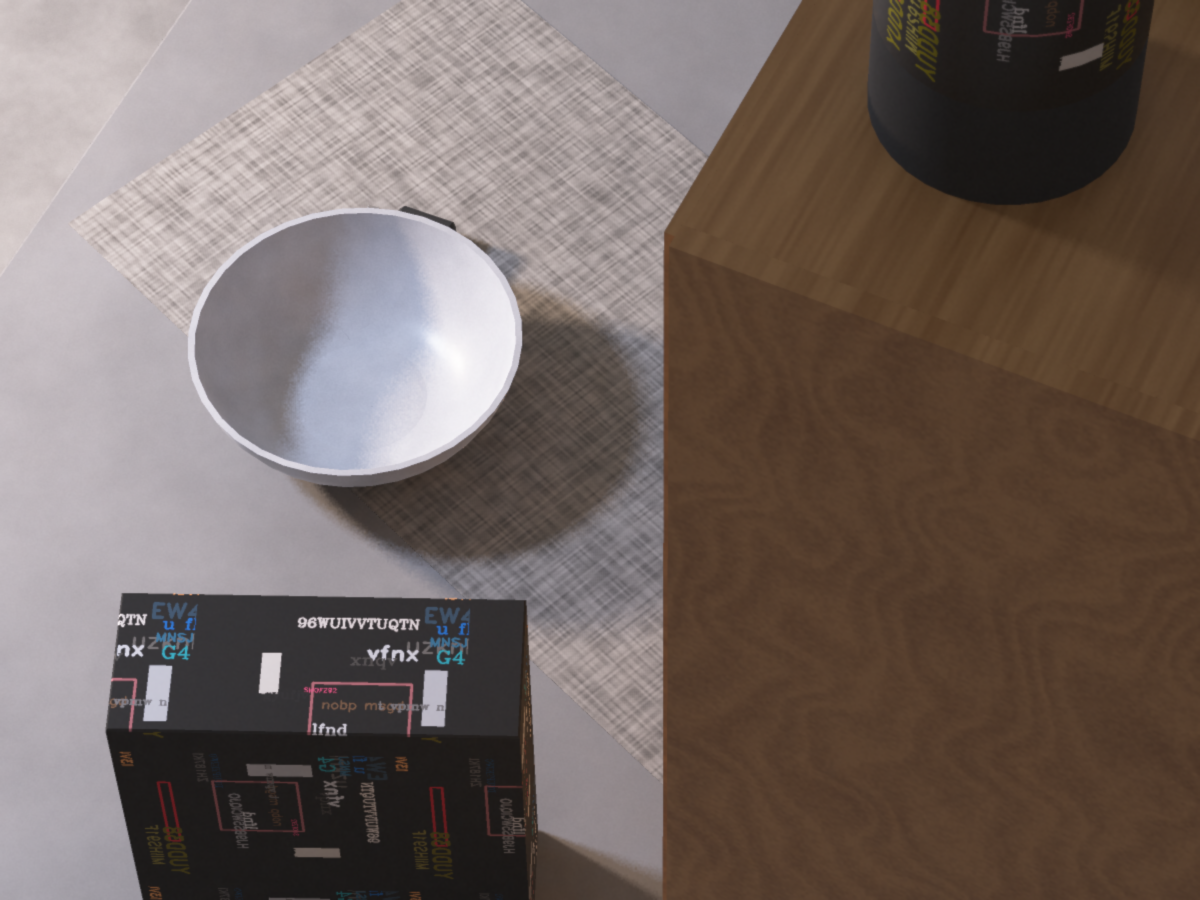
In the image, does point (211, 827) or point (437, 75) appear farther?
point (437, 75)

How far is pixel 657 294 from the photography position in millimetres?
1832

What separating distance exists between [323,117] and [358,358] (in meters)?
0.150

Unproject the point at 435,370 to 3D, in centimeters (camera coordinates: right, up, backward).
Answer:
(-7.5, 3.6, -180.2)

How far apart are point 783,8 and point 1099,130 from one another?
0.873 metres

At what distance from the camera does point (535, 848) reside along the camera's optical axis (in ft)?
5.398

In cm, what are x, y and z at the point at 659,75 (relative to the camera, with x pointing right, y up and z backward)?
(2.9, 18.2, -191.0)

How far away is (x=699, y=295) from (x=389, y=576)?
2.206 feet

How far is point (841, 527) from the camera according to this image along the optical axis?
1147mm

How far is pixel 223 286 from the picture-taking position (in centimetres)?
178.2

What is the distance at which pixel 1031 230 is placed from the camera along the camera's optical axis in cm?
108.0

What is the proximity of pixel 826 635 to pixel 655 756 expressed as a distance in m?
0.498

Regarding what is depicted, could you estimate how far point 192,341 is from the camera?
69.21 inches

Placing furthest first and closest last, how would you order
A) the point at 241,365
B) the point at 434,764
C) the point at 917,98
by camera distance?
the point at 241,365, the point at 434,764, the point at 917,98

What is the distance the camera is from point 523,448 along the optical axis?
1.782 meters

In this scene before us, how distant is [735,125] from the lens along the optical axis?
1.103m

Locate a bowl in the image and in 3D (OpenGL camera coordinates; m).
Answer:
(355, 345), at (-0.113, 0.048, -1.812)

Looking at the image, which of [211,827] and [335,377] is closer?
[211,827]
